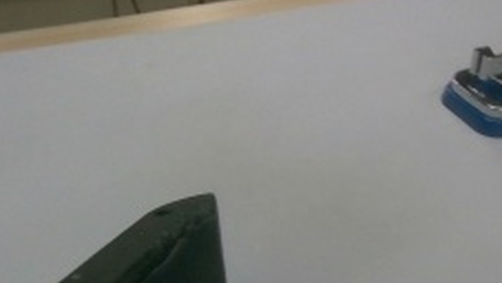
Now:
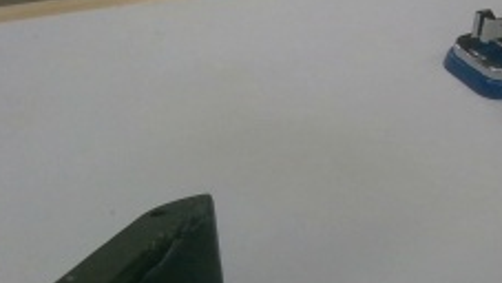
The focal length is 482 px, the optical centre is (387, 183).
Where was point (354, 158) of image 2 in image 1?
[350, 200]
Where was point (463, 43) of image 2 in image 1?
[461, 78]
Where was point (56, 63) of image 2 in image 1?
[46, 96]
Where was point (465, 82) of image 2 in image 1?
[464, 120]
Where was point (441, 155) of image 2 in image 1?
[439, 198]
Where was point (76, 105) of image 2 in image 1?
[64, 141]
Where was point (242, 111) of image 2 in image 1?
[235, 149]
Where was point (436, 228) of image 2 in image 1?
[434, 278]
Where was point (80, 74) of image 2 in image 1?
[70, 108]
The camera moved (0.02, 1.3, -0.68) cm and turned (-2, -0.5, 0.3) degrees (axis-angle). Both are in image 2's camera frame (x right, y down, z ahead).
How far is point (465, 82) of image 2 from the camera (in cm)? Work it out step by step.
In image 1: (464, 120)
Lens distortion: small
Without the rotation = (464, 120) rotated by (2, 0.5, -0.3) degrees = (468, 102)
Parallax in y = 102 - 82 = 20 px
Pixels from centre = 102 - 183 = -81 px
Depth = (focal length * move down - pixels from centre * move ahead) / parallax = (482 * 1.3 - (-81) * (-0.68)) / 20 = (626.6 - 55.08) / 20 = 571.52 / 20 = 28.6 cm
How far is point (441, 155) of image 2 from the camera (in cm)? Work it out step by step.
In image 1: (439, 198)
Lens distortion: small
Without the rotation = (439, 198) rotated by (2, 0.5, -0.3) degrees = (443, 181)
Parallax in y = 181 - 155 = 26 px
Pixels from centre = 181 - 183 = -2 px
Depth = (focal length * move down - pixels from centre * move ahead) / parallax = (482 * 1.3 - (-2) * (-0.68)) / 26 = (626.6 - 1.36) / 26 = 625.24 / 26 = 24.0 cm
